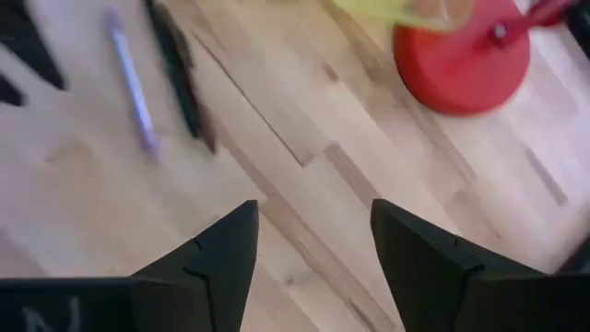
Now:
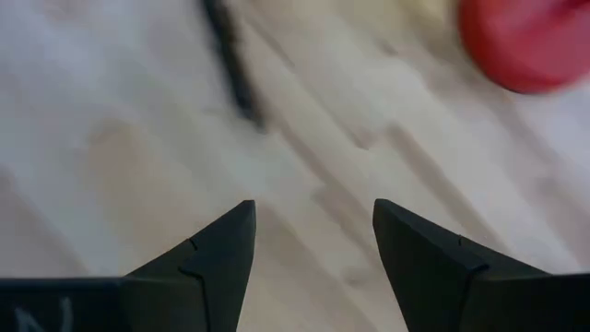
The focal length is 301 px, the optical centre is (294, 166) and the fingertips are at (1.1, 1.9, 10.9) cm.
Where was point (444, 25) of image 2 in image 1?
[383, 51]
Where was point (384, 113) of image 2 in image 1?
[325, 134]
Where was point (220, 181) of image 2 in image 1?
[175, 196]
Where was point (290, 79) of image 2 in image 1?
[240, 101]
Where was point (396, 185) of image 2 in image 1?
[334, 199]
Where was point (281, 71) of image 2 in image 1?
[230, 93]
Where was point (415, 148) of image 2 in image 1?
[351, 165]
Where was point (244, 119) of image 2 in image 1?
[196, 140]
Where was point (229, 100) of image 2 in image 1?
[183, 122]
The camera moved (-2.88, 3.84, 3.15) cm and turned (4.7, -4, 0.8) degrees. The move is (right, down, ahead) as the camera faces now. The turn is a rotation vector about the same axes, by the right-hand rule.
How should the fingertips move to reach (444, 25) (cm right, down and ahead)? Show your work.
In image 1: (383, 51)
Lens distortion: small
Corrected for the turn = (383, 51) rotated by (-4.7, 4, -0.8) degrees = (402, 75)
Disparity in y = 75 − 25 = 50 px
Pixels from centre = 75 − 166 = -91 px
Depth = (focal length × move down − pixels from centre × move ahead) ÷ disparity = (301 × 3.84 − (-91) × 3.15) ÷ 50 = (1155.84 − (-286.65)) ÷ 50 = 1442.49 ÷ 50 = 28.8 cm
Right of the camera ≈ 14.6 cm
Down from the camera ≈ -13.7 cm
Offset = (right, down, depth) − fingertips = (14.6, -13.7, 28.8) − (1.1, 1.9, 10.9) = (13.5, -15.6, 17.9) cm
If I closed now, would that point be between the fingertips? no
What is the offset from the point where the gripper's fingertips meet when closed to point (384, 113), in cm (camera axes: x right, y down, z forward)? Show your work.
In image 1: (325, 134)
Lens distortion: small
Corrected for the turn = (325, 134) rotated by (-4.7, 4, -0.8) degrees = (346, 158)
Disparity in y = 158 − 113 = 45 px
Pixels from centre = 158 − 166 = -8 px
Depth = (focal length × move down − pixels from centre × move ahead) ÷ disparity = (301 × 3.84 − (-8) × 3.15) ÷ 45 = (1155.84 − (-25.2)) ÷ 45 = 1181.04 ÷ 45 = 26.2 cm
Right of the camera = (x − centre x) × depth ÷ focal length = (384 − 294) × 26.2 ÷ 301 = 7.8 cm
Down from the camera = (y − centre y) × depth ÷ focal length = (113 − 166) × 26.2 ÷ 301 = -4.6 cm
Offset = (right, down, depth) − fingertips = (7.8, -4.6, 26.2) − (1.1, 1.9, 10.9) = (6.7, -6.5, 15.3) cm
If I closed now, would that point be between the fingertips? no
